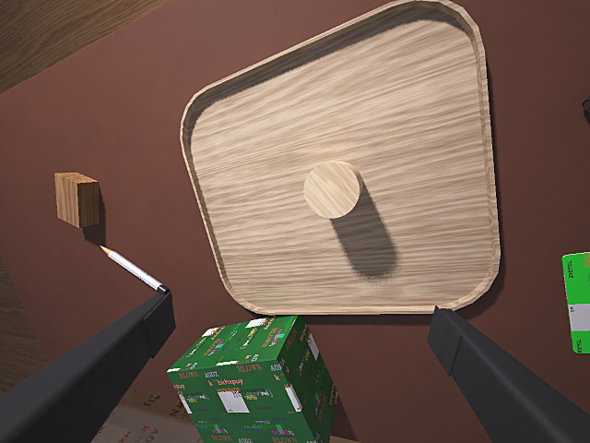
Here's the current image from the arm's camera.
- Checking: how far is pixel column 349, row 361 from the block at pixel column 76, row 198?
(A) 7.4 inches
(B) 15.6 inches
- (B) 15.6 inches
- Estimate how far from the lens the pencil at pixel column 136, row 271 is.
(A) 6.5 inches
(B) 3.2 inches
(C) 1.6 inches
(D) 13.0 inches
- (D) 13.0 inches
- Need depth of the block at pixel column 76, row 198 from the camera.
(A) 5.8 inches
(B) 52.9 inches
(C) 25.3 inches
(D) 12.1 inches
- (D) 12.1 inches
- Okay, pixel column 95, row 243 versus the cylinder at pixel column 333, row 188: which one's closer to the camera?
(A) the cylinder at pixel column 333, row 188
(B) pixel column 95, row 243
- (A) the cylinder at pixel column 333, row 188
- How far does the box at pixel column 257, row 383 lie from the point of view of this shot?
(A) 20.8 inches
(B) 8.5 inches
(C) 13.3 inches
(D) 5.5 inches
- (B) 8.5 inches
- how far away is pixel column 349, row 361 from the camera in this shot
(A) 1.0 inches
(B) 2.1 inches
(C) 4.7 inches
(D) 10.4 inches
- (D) 10.4 inches
- Based on this photo, what's the distance between the cylinder at pixel column 333, row 188 and the box at pixel column 257, row 383?
(A) 7.4 inches
(B) 10.8 inches
- (A) 7.4 inches
